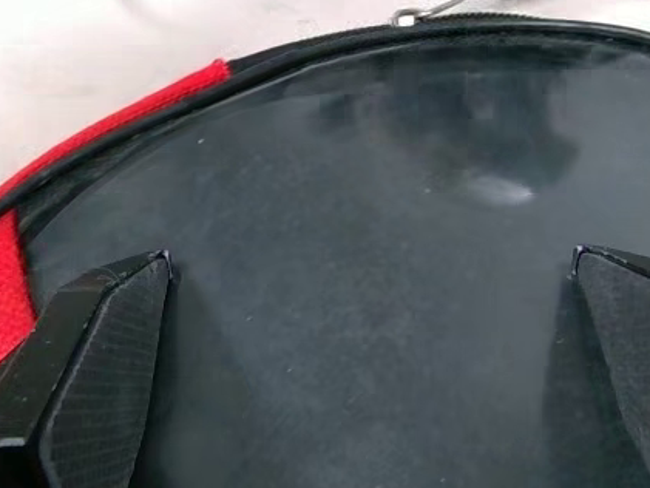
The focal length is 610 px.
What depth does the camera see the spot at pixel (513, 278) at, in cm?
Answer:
Roughly 10.7 centimetres from the viewpoint.
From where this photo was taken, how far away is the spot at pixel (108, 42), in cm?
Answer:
Looks like 14.0 centimetres.
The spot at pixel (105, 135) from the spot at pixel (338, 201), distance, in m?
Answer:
Around 0.043 metres.
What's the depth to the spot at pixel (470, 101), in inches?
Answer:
I'd say 4.9 inches.
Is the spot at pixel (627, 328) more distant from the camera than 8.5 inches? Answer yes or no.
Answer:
no
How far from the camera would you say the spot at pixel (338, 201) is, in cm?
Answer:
11.0 centimetres, roughly.
